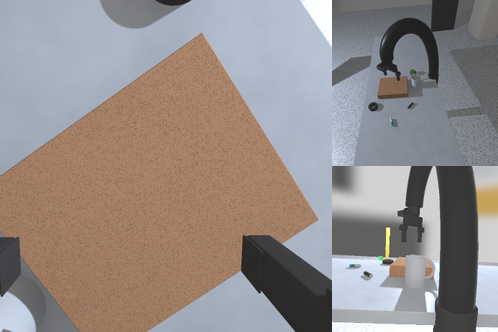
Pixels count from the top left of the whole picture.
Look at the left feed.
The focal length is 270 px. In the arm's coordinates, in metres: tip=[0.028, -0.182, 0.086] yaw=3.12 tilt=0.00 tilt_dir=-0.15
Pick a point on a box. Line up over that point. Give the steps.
Box: at (148, 196)
Where the gripper would land: (132, 203)
Gap right in the picture: about 0.013 m
Gap up in the picture: about 0.005 m
Picture right, in the arm's axes = (cos(yaw), sin(yaw)) = (cos(3.12), sin(3.12)) = (-1.000, 0.022)
Picture up, in the arm's axes = (-sin(yaw), cos(yaw)) = (-0.022, -1.000)
Move = gap right * picture right + gap up * picture up = 0.013 * (-1.000, 0.022) + 0.005 * (-0.022, -1.000) = (-0.013, -0.005) m
New position = tip + move = (0.028, -0.182) + (-0.013, -0.005) = (0.015, -0.187) m
Length of the move = sqrt((-0.013)^2 + (-0.005)^2) = 0.014 m
Lined up to begin with (within 0.02 m)? 0.014 < 0.02, so yes
